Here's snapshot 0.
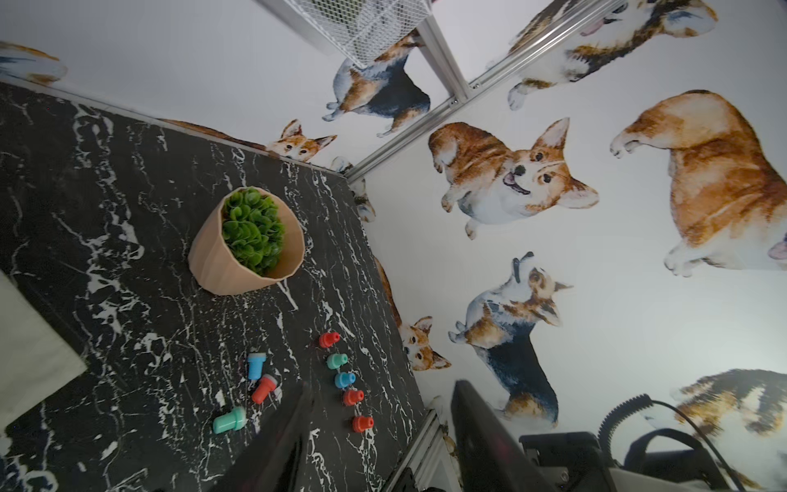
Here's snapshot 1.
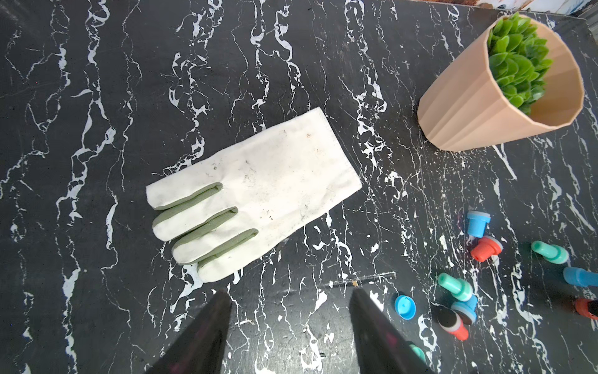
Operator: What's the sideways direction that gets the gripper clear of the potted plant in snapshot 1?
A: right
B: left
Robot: B
